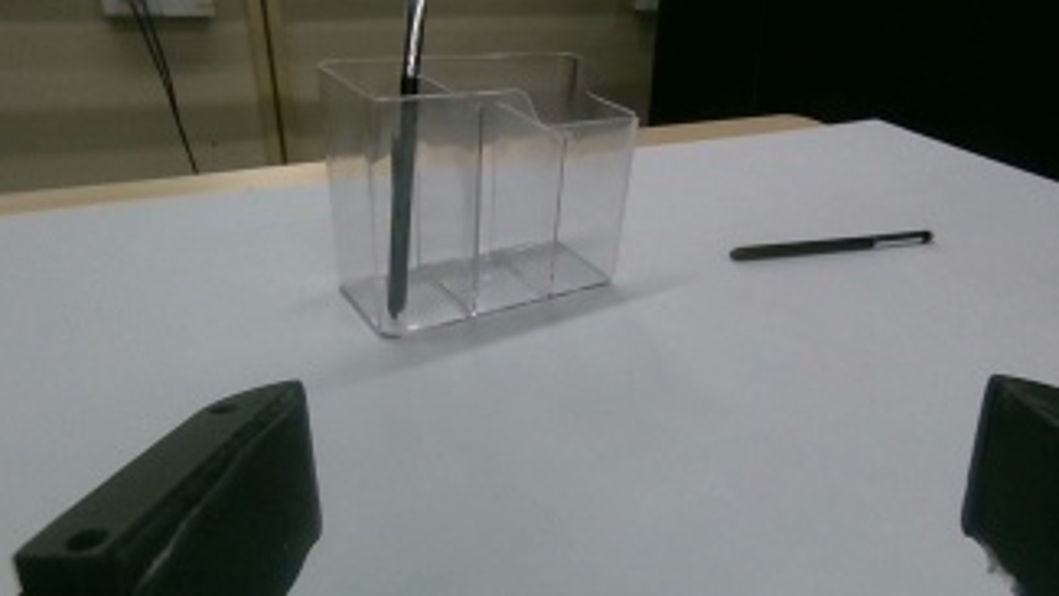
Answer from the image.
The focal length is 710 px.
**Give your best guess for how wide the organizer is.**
13cm.

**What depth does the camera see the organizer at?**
28cm.

